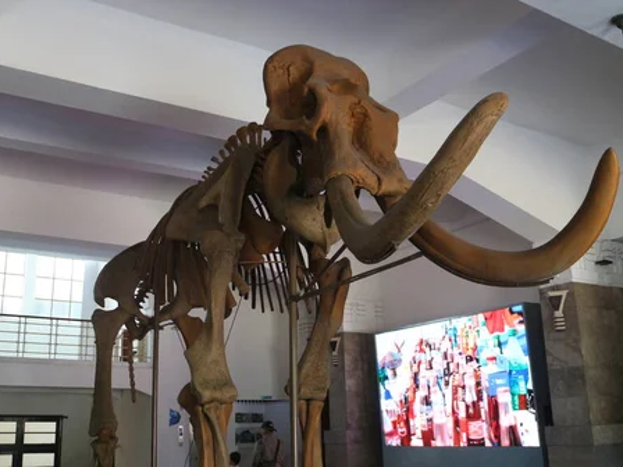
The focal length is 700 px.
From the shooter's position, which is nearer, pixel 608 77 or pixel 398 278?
pixel 608 77

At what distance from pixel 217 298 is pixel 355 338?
728 centimetres

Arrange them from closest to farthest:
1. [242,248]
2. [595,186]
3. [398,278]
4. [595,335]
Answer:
[595,186] < [242,248] < [595,335] < [398,278]

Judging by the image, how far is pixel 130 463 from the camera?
11.0 m

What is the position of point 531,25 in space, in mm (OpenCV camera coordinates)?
(1449, -1368, 4678)

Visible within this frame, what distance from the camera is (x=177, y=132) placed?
6773 millimetres

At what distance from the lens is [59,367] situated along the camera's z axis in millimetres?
9596

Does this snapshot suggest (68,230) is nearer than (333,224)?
No

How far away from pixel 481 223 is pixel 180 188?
383 centimetres

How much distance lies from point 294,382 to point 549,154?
5553 mm

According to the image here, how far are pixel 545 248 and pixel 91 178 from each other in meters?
7.10

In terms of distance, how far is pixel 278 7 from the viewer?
491 cm

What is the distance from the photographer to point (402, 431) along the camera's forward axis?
885cm

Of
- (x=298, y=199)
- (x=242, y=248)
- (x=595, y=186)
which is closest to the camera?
(x=595, y=186)

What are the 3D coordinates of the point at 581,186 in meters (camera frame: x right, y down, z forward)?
(2.86, -0.49, 7.55)

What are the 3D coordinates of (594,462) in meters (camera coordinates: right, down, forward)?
(2.60, 2.10, 6.56)

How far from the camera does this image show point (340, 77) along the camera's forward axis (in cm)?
264

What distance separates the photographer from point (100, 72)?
4694 millimetres

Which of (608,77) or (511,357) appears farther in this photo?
(511,357)

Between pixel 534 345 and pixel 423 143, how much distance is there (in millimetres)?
2570

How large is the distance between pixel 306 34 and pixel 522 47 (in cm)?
155

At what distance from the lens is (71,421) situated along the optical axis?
11536mm

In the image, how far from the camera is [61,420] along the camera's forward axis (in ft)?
37.7
